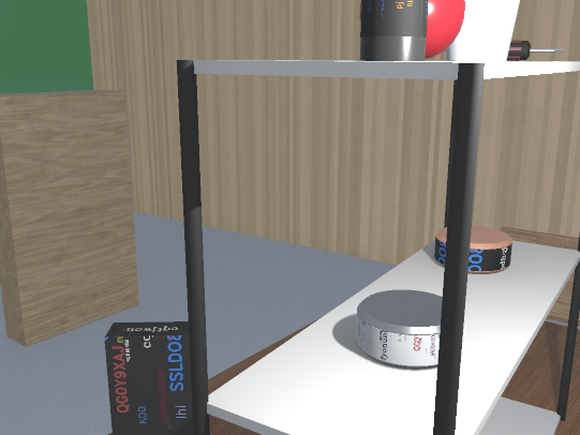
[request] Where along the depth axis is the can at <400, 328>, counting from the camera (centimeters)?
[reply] 45.8 cm.
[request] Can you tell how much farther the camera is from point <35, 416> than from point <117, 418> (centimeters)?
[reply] 179.9 cm.
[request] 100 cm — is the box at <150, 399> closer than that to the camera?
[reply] Yes.
